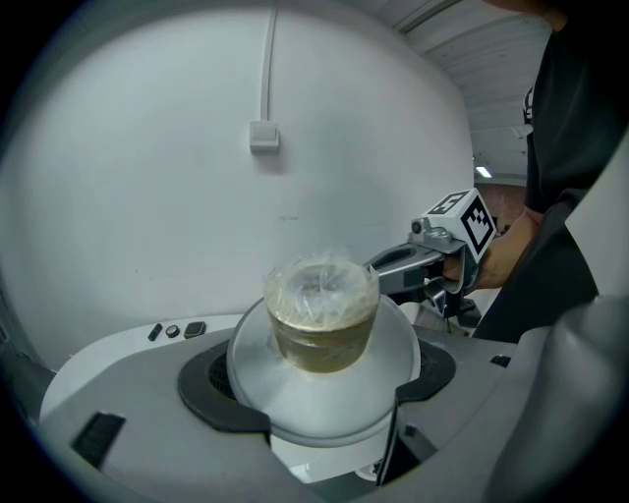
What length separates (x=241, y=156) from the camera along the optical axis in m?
0.392

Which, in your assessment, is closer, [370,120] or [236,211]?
[236,211]

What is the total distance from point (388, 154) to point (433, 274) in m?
0.666

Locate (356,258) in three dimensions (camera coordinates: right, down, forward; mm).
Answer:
(179, 34, 658)

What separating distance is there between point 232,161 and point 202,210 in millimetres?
180

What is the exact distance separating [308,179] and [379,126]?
0.448 m

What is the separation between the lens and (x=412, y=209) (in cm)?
72.4

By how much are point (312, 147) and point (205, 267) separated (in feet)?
1.825

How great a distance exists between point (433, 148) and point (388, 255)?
1.051 metres

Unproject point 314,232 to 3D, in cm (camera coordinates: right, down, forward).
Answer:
(-0.7, -7.1, 55.2)

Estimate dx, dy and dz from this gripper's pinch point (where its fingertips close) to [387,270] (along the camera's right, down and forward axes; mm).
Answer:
(73, -31, 49)

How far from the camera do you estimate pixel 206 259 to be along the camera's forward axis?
43.3 cm

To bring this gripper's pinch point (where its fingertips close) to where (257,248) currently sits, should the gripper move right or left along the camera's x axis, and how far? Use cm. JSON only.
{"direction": "left", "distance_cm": 21.0}

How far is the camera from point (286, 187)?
47.2 centimetres

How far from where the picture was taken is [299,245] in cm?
54.3

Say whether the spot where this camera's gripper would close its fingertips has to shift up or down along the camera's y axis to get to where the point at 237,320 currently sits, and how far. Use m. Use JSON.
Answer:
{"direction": "down", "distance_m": 0.194}

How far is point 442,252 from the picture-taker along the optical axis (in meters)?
0.138

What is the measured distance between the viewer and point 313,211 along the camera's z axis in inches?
20.80

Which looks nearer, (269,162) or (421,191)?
(269,162)

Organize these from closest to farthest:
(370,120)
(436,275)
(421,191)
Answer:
(436,275) < (370,120) < (421,191)

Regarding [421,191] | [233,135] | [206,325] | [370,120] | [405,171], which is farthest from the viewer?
[421,191]

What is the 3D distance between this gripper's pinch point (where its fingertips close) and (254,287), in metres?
0.480

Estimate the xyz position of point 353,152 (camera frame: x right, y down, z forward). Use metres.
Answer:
(0.145, -0.393, 0.518)

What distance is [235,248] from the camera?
462mm

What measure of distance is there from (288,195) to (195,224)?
0.322 metres

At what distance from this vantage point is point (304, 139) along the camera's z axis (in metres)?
0.443

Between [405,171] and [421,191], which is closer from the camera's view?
[405,171]
